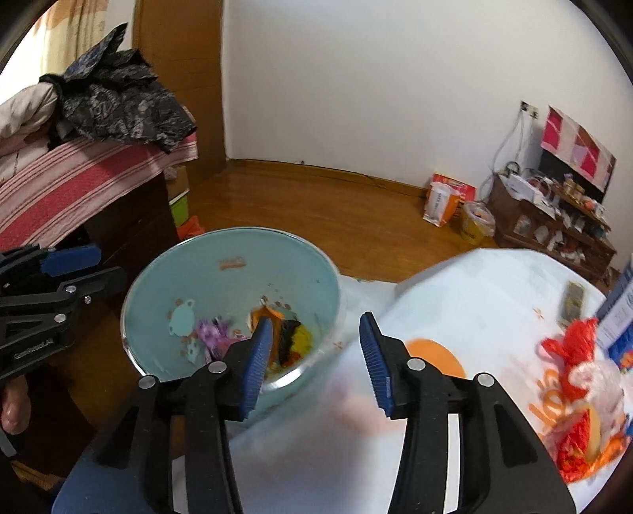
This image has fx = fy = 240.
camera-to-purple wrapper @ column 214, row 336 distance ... 13 in
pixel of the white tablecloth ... column 475, row 301
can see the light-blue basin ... Y
